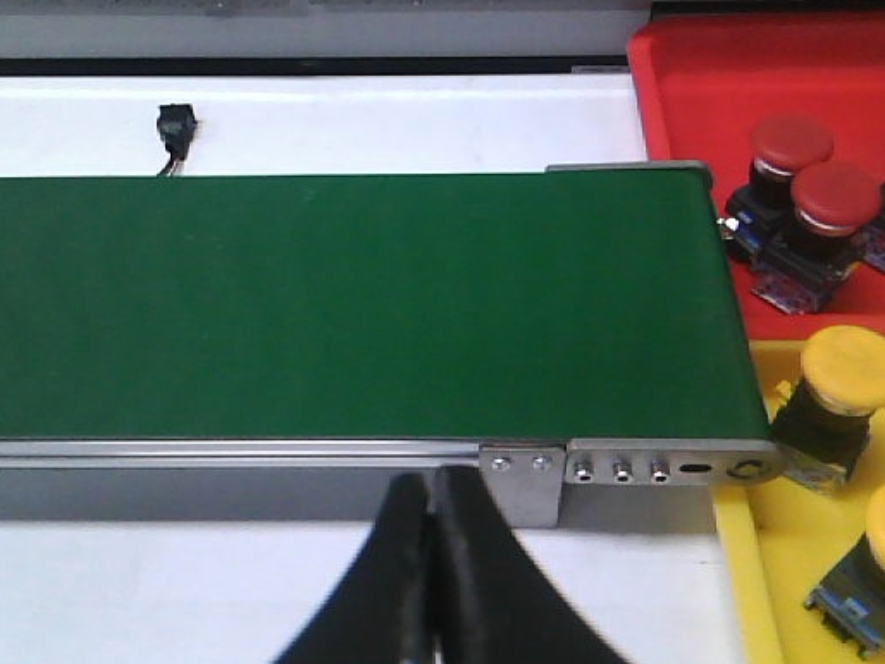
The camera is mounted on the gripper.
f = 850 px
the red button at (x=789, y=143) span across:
1.4 inches.
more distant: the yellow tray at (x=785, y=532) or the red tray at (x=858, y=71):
The red tray.
